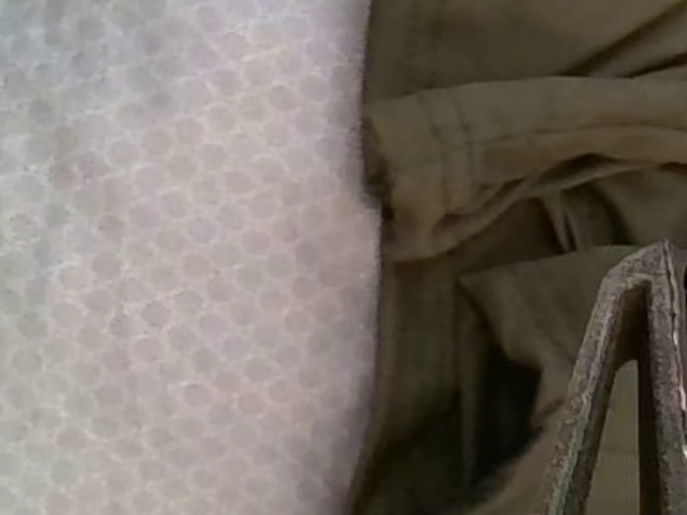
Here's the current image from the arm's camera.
What distance separates the point at (152, 310) from the camera? Answer in a sentence.
Answer:
It's 25.9 centimetres away.
i need the depth for the point at (547, 377)
Answer in a sentence.
Answer:
The camera is 24.7 centimetres from the point at (547, 377).
Estimate how far from the lens the point at (645, 123) is. Answer in a sentence.
Answer:
The camera is 24.7 centimetres from the point at (645, 123).
i need the depth for the point at (237, 409)
Tell me briefly.
Answer:
26.3 centimetres.
Distance between the point at (547, 377) and the point at (645, 123) please
Tell me briefly.
Answer:
Around 7.0 centimetres, point to point.
Distance, the point at (237, 409) to the point at (152, 310)? Tell me briefly.
Answer:
About 3.2 centimetres.
What is the direct line distance between the point at (459, 175) and the point at (301, 492)? Tell me briefly.
Answer:
About 9.5 centimetres apart.
I want to know how far the point at (459, 175) is from the camera. Tell me briefly.
Answer:
24.4 centimetres.
